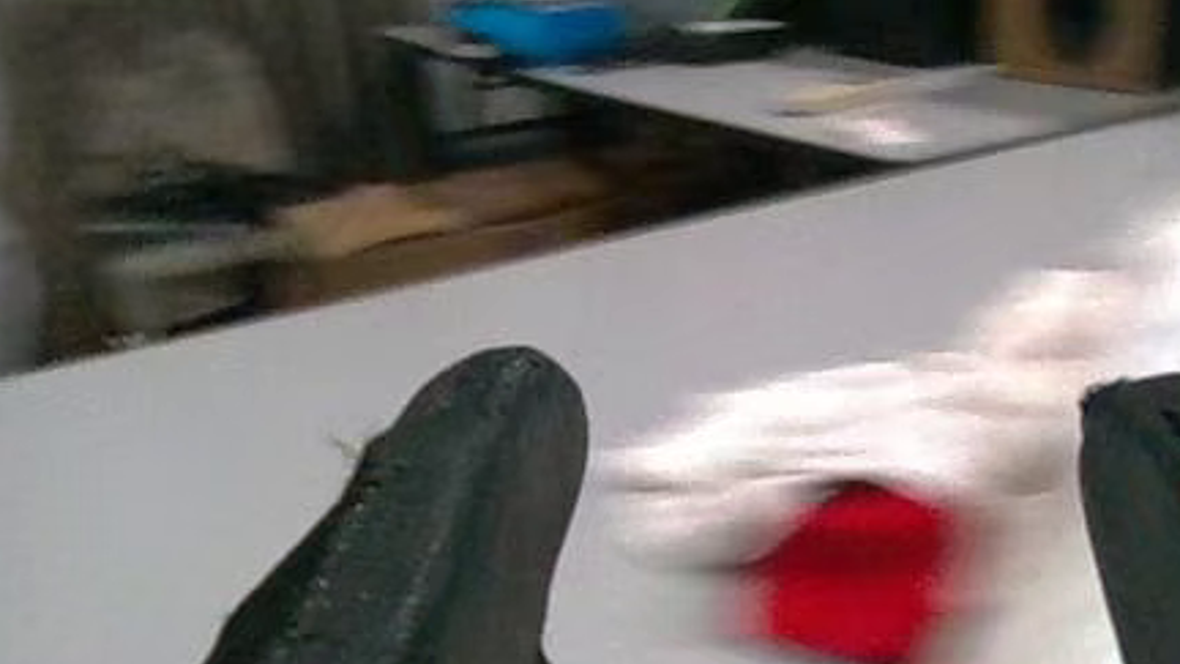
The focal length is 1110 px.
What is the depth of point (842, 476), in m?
0.382
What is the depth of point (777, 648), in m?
0.348
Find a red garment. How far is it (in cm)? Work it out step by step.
Location: (848, 588)
Endpoints: (831, 653), (873, 486)
Span in the image = √((873 − 831)² + (653 − 486)²) = 172 px
Physical span ≈ 5.7 cm
Depth = focal length × physical span ÷ span in the image = 1110 × 5.7 ÷ 172 = 36.8 cm
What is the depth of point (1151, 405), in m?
0.089
